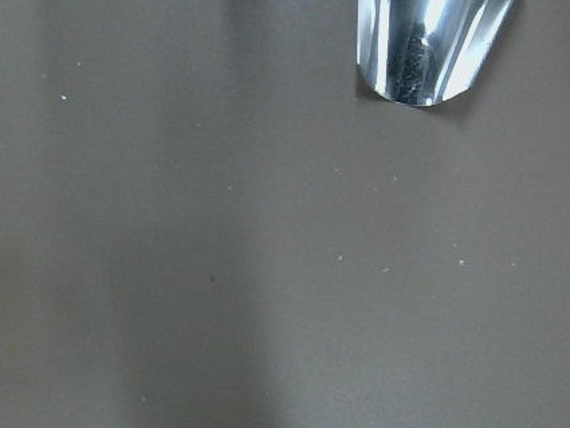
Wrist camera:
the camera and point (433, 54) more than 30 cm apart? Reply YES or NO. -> YES
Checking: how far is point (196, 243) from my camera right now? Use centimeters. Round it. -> 39 cm
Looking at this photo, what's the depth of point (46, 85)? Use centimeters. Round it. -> 39 cm
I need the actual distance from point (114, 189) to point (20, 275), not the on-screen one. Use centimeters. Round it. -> 8 cm
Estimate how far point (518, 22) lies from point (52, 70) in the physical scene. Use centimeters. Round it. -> 29 cm
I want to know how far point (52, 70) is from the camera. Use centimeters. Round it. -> 39 cm
